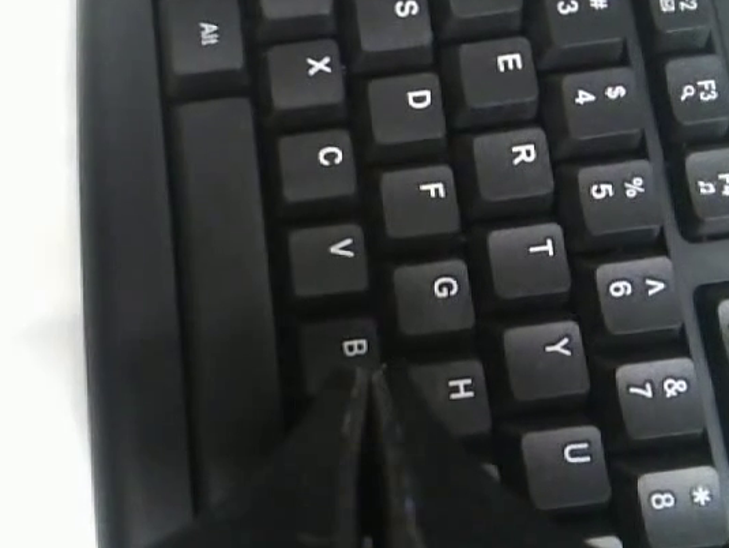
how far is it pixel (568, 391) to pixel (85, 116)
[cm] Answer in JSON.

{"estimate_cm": 11.0}

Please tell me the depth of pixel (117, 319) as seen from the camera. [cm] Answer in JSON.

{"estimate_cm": 13.0}

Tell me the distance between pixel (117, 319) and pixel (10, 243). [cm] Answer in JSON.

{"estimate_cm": 3.5}

